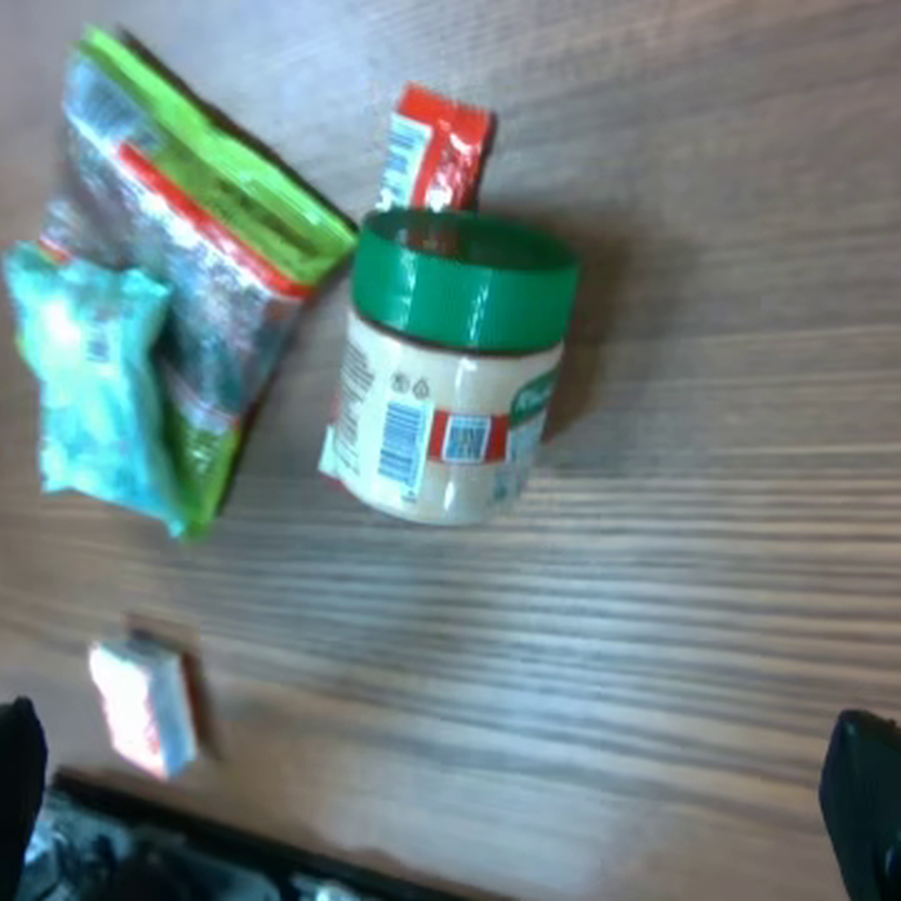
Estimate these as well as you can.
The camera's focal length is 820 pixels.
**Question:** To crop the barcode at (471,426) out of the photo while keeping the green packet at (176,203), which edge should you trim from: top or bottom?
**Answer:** bottom

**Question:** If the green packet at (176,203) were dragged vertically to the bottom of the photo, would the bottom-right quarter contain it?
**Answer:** no

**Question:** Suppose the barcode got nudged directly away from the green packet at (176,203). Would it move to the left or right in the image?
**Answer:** right

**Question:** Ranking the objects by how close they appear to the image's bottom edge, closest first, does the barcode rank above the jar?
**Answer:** yes

